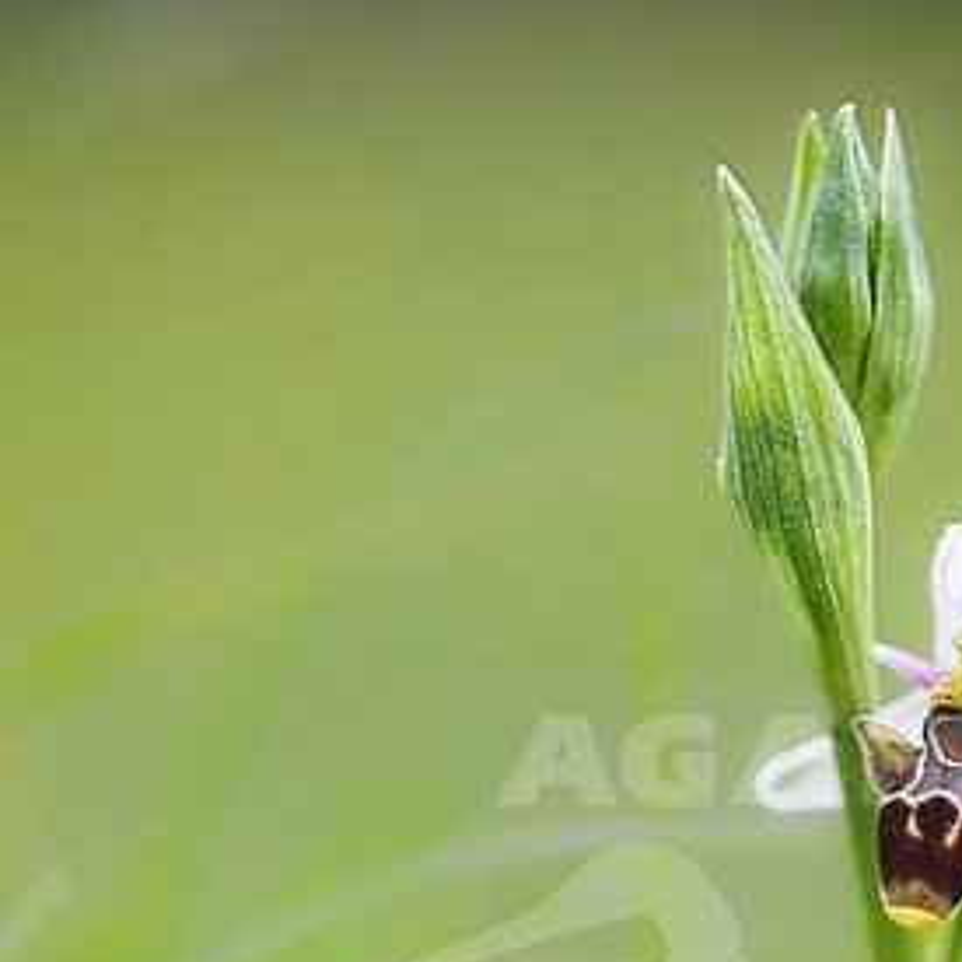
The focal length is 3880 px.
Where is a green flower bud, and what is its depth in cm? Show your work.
Location: (795, 456)
Edge pixels: (725, 169), (851, 708)
Size in pixels = sqrt((851 - 725)**2 + (708 - 169)**2) = 554 px
Actual size ~ 3.6 cm
Depth = focal length * actual size / size in pixels = 3880 * 3.6 / 554 = 25.2 cm
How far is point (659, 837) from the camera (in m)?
0.279
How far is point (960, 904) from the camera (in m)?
0.247
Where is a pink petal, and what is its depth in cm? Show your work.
Location: (816, 764)
Edge pixels: (760, 802), (925, 701)
Size in pixels = sqrt((925 - 760)**2 + (802 - 701)**2) = 193 px
Actual size ~ 1.4 cm
Depth = focal length * actual size / size in pixels = 3880 * 1.4 / 193 = 28.1 cm
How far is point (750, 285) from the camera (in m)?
0.245
